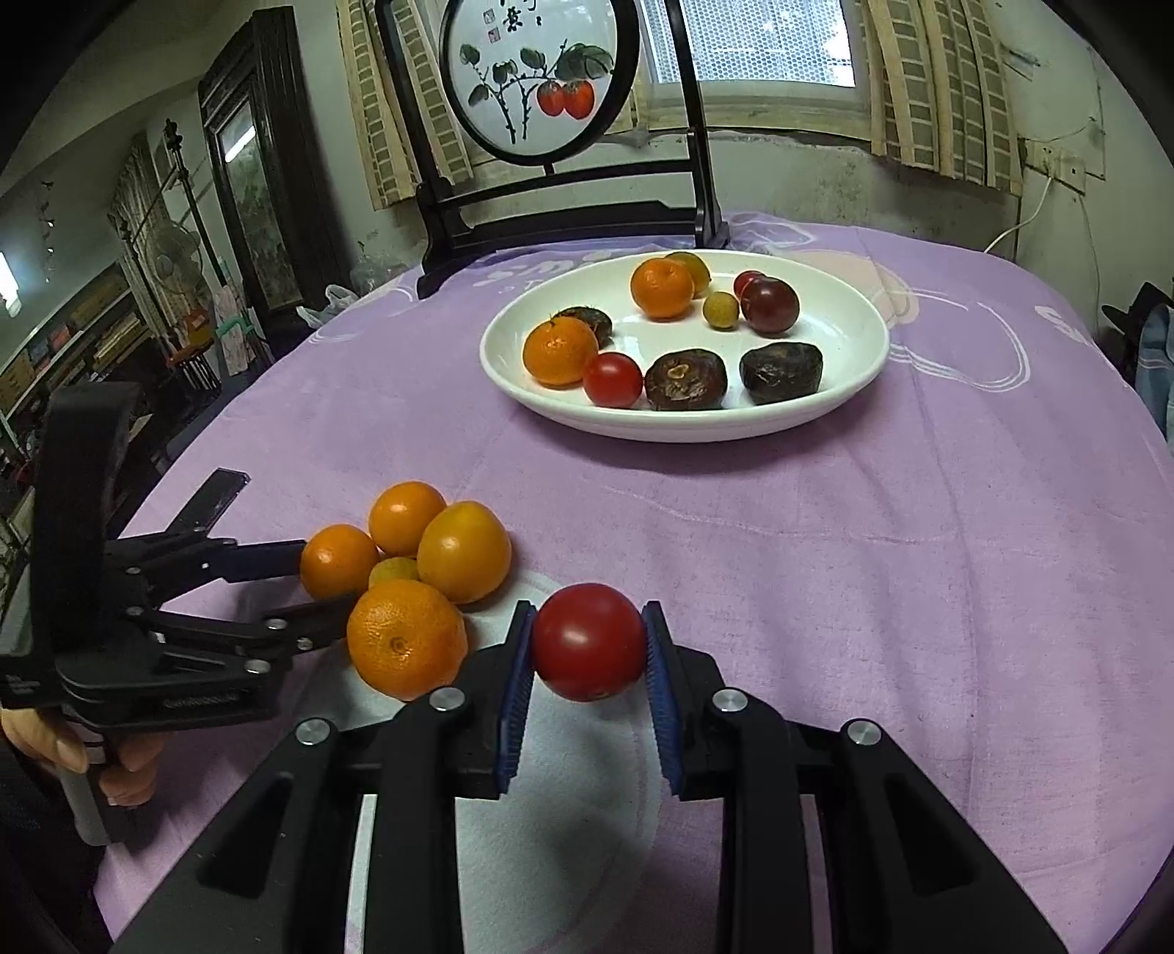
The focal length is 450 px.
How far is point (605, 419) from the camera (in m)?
0.185
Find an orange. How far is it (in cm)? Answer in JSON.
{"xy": [405, 634], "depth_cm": 13.2}
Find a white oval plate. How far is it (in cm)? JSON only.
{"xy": [841, 323], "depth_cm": 24.8}
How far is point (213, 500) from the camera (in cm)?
27.0
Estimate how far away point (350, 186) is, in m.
1.119
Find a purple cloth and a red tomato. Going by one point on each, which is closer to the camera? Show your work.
Purple cloth: at (947, 561), depth: about 13.9 cm
Red tomato: at (588, 630), depth: about 10.3 cm
Depths: 10.3 < 13.9
Closer to the camera: red tomato
